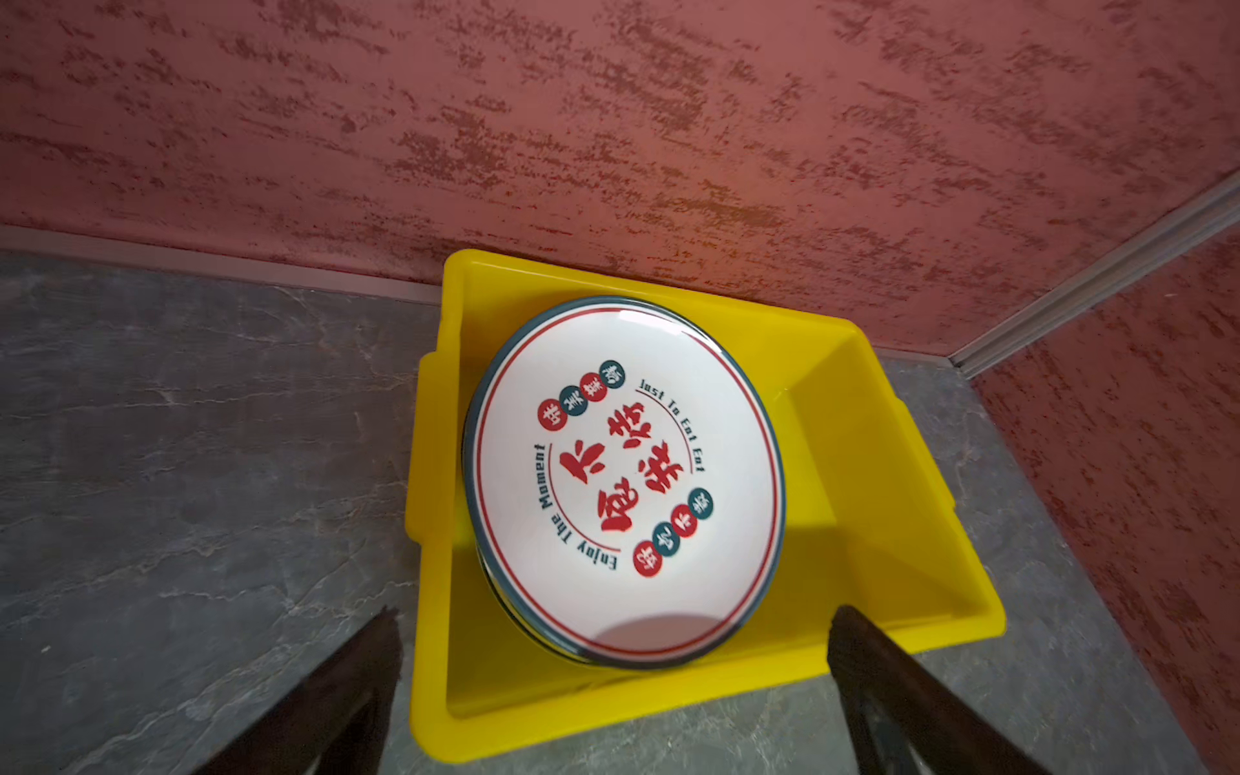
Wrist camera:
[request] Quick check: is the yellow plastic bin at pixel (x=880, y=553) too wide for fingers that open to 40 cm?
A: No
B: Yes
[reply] A
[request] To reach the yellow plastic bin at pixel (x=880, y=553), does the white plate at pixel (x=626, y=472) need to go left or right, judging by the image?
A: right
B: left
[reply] A
